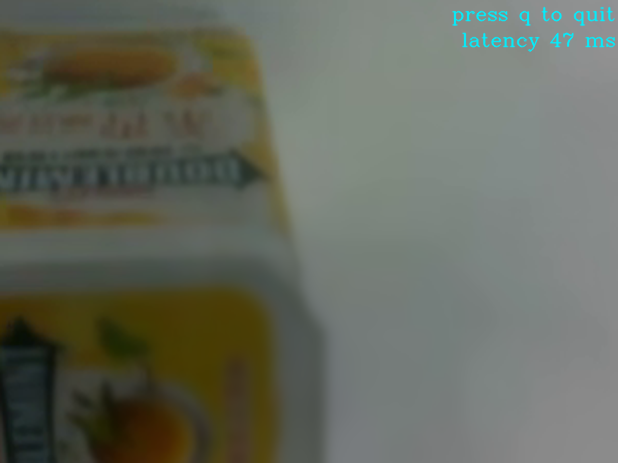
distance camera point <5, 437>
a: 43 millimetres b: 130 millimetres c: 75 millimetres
b: 130 millimetres
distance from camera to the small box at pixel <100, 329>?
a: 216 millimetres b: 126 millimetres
b: 126 millimetres
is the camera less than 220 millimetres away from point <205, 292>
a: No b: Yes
b: Yes
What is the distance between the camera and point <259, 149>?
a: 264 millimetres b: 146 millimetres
b: 146 millimetres
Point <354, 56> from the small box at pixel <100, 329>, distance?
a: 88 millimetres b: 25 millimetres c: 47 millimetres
a: 88 millimetres
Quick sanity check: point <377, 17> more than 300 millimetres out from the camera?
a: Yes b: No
b: No
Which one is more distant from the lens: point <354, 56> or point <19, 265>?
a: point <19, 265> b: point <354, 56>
b: point <354, 56>
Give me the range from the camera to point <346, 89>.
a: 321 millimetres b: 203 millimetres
b: 203 millimetres
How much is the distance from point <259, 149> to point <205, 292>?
27 millimetres.
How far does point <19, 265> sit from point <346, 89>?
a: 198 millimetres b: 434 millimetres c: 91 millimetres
c: 91 millimetres
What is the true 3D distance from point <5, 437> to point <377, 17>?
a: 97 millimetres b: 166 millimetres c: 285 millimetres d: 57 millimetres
a: 97 millimetres
